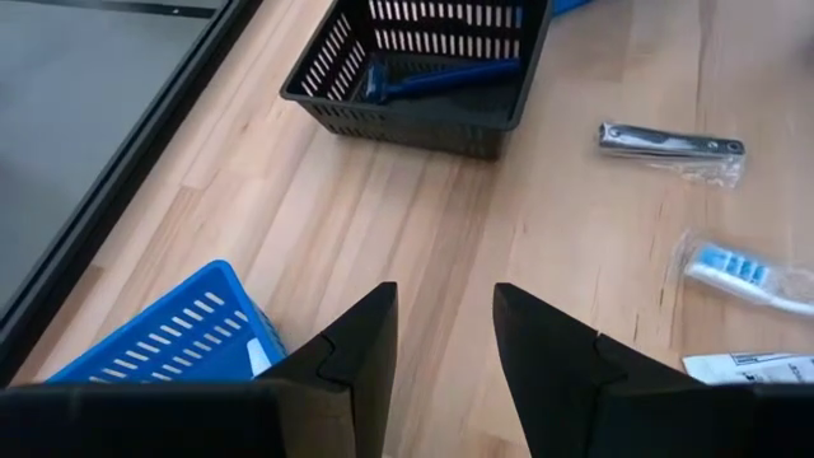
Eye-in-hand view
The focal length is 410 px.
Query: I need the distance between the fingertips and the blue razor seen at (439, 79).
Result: Roughly 23.2cm
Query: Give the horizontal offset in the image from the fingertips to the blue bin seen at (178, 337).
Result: Left 13.9cm
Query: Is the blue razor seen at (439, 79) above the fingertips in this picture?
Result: Yes
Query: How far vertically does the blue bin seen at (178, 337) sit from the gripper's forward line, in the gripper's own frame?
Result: Down 7.7cm
